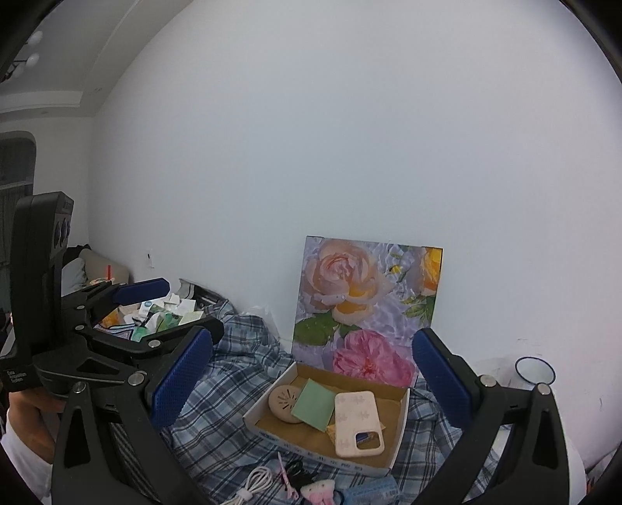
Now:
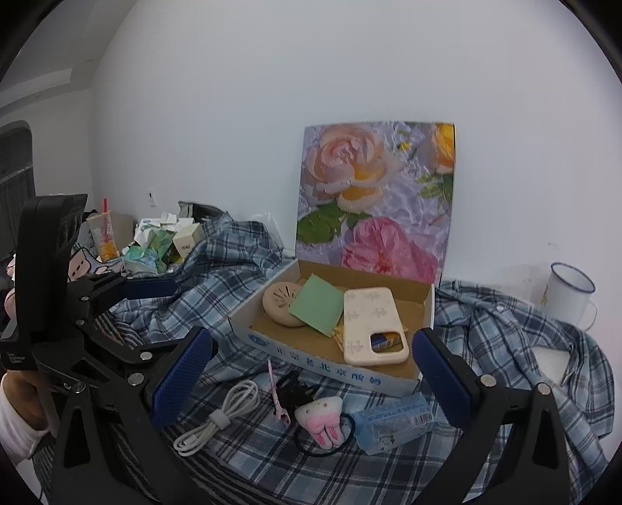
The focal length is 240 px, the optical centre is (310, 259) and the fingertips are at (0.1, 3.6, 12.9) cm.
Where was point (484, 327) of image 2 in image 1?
[447, 424]
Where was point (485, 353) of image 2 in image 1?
[446, 443]
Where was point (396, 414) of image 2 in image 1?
[372, 490]
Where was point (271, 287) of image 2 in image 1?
[275, 390]
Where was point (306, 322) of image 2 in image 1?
[305, 421]
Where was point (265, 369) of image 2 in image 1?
[274, 457]
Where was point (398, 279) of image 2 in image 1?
[380, 382]
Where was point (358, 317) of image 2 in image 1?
[346, 419]
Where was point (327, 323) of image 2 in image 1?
[321, 422]
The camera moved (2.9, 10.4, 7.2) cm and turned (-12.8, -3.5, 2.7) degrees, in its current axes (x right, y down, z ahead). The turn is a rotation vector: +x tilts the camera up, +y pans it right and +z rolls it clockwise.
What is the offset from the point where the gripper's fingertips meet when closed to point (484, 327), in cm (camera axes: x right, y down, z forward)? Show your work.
In image 1: (447, 424)
Lens distortion: too large to triangulate
Depth by eye ≈ 23.9 cm
Right of the camera ≈ 22.5 cm
Down from the camera ≈ 8.8 cm
Offset = (right, down, depth) - fingertips = (22.5, 8.8, 23.9) - (0.1, 3.6, 12.9) = (22.4, 5.2, 11.0) cm
Would closing now pinch that exact spot? no
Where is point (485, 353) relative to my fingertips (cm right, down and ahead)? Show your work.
In image 1: (446, 443)
Lens distortion: too large to triangulate
Depth by eye ≈ 21.8 cm
Right of the camera ≈ 21.4 cm
Down from the camera ≈ 11.5 cm
Offset = (right, down, depth) - fingertips = (21.4, 11.5, 21.8) - (0.1, 3.6, 12.9) = (21.3, 7.9, 8.9) cm
Would closing now pinch that exact spot? no
